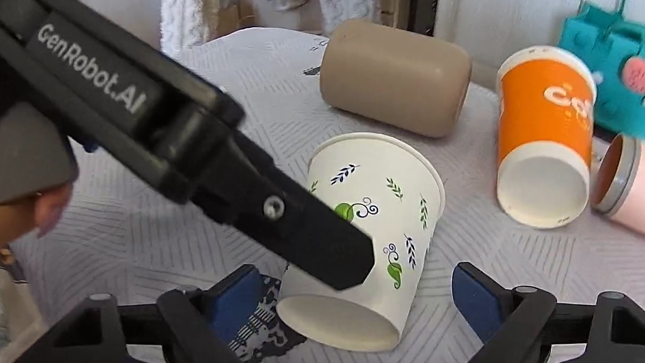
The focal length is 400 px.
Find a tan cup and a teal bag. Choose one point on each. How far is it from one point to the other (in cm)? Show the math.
Tan cup: at (390, 75), depth ≈ 27.2 cm
Teal bag: at (644, 78), depth ≈ 56.8 cm
Difference in the image plane ≈ 52.0 cm
Depth difference = 56.8 - 27.2 = 29.6 cm
Distance = sqrt(difference in the image plane^2 + depth difference^2) = sqrt(52.0^2 + 29.6^2) = 59.8 cm
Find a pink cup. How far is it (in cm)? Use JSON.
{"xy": [644, 188], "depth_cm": 20.8}
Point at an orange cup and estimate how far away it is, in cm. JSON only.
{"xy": [546, 89], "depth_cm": 24.5}
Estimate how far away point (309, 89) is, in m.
0.36
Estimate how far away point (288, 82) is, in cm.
37.0
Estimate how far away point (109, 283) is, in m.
0.18
